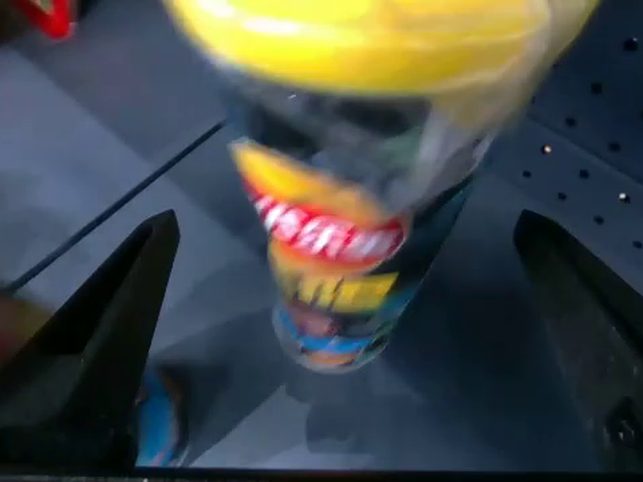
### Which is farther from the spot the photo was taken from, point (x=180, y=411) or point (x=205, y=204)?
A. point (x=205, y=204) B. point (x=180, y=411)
A

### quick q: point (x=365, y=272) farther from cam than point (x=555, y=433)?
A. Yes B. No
B

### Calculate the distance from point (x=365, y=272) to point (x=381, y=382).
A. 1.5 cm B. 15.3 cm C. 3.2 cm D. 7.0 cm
B

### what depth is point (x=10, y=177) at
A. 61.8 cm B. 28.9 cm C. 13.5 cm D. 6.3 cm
B

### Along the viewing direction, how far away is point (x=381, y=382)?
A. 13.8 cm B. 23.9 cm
B

